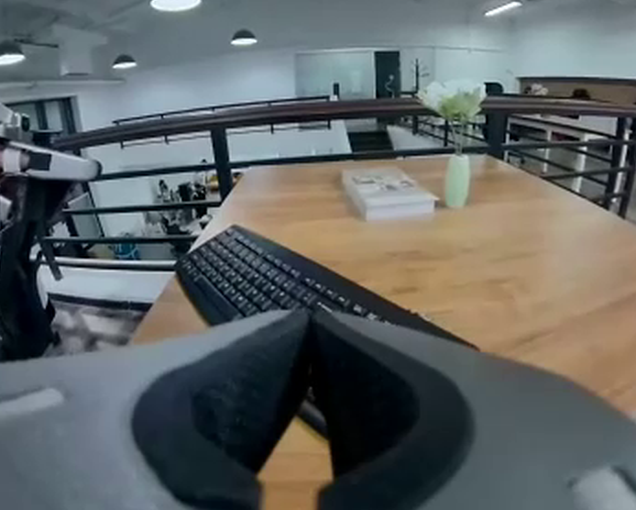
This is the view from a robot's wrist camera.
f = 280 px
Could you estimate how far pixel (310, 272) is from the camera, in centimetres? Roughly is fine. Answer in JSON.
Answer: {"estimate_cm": 39}
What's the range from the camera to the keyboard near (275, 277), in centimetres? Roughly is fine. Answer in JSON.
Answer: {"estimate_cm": 39}
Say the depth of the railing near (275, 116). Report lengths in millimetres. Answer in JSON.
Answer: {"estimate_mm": 1005}
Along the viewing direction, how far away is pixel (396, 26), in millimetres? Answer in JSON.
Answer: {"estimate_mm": 4488}
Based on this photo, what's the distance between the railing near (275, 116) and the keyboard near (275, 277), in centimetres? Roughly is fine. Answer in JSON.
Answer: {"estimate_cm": 85}
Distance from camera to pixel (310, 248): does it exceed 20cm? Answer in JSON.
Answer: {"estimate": true}
